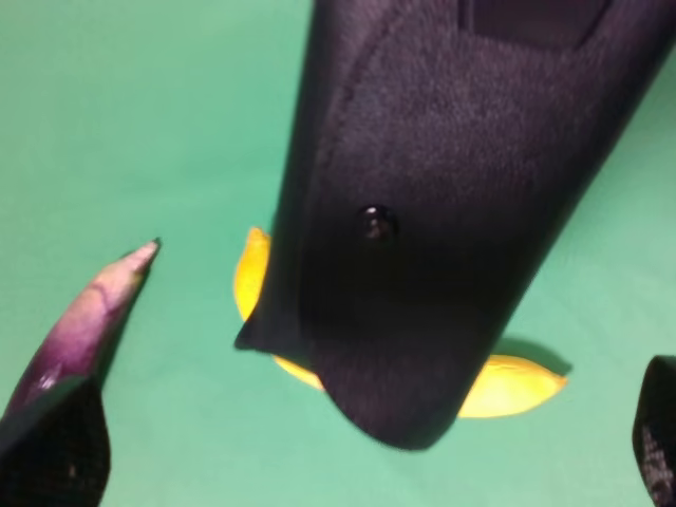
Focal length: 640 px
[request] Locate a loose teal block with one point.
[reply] no loose teal block in this image
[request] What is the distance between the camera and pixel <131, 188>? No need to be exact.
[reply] around 0.35 m
